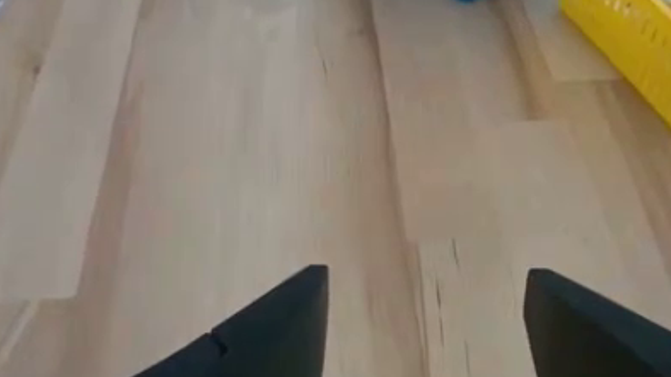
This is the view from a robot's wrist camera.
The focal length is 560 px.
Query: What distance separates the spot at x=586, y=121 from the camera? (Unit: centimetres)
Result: 27.6 centimetres.
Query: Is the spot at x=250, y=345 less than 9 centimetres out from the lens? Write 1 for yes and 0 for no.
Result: 1
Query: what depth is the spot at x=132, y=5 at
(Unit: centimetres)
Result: 34.1 centimetres.
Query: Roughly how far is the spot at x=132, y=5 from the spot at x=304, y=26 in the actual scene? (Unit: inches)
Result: 4.1 inches.
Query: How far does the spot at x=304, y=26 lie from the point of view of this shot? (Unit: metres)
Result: 0.326 metres.
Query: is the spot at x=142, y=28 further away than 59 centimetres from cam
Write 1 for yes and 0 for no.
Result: 0
